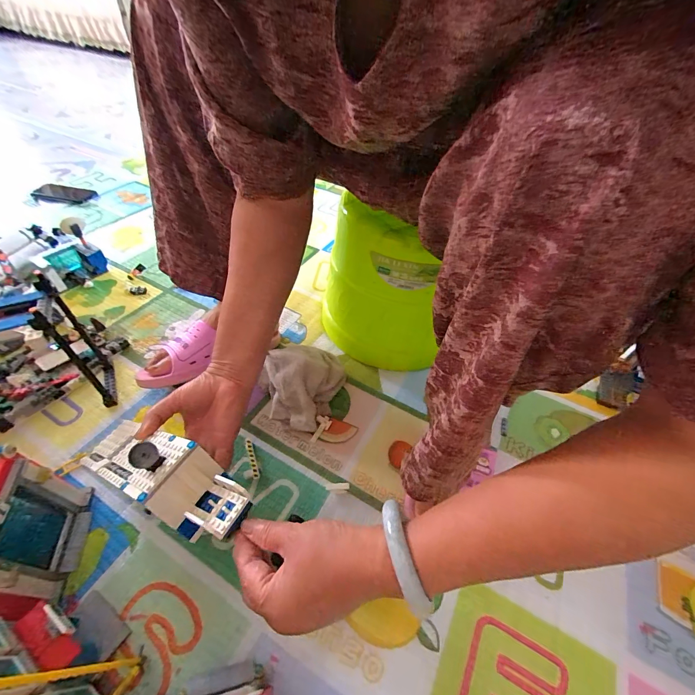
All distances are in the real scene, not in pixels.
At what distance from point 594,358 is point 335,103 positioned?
0.796 ft

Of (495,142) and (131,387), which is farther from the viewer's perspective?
(131,387)

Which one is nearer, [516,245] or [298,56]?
[516,245]

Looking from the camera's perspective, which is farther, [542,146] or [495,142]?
[495,142]

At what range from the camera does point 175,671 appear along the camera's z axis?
32.8cm

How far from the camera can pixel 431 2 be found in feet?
0.445

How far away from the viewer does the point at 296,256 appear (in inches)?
15.58

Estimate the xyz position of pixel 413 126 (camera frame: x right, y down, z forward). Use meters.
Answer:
(0.037, -0.125, 0.186)

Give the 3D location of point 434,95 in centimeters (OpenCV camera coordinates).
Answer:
(4.3, -12.4, 16.2)

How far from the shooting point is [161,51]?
1.153 ft

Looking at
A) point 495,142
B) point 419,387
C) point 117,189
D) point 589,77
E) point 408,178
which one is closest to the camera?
point 589,77

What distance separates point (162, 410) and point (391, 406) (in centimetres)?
34.0

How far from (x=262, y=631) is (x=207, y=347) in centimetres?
37.5

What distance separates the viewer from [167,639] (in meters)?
0.345

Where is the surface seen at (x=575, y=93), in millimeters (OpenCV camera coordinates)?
(84, -94, 121)

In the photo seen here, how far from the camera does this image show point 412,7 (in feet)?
0.459

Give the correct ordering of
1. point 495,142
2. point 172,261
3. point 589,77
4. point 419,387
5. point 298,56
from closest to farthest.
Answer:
point 589,77, point 495,142, point 298,56, point 172,261, point 419,387

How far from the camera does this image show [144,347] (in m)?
0.610

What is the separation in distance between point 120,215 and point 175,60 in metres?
0.721

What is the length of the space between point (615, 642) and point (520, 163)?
511mm

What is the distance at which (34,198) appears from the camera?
35.81 inches

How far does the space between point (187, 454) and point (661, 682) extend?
1.766 feet

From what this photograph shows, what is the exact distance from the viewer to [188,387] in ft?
1.302
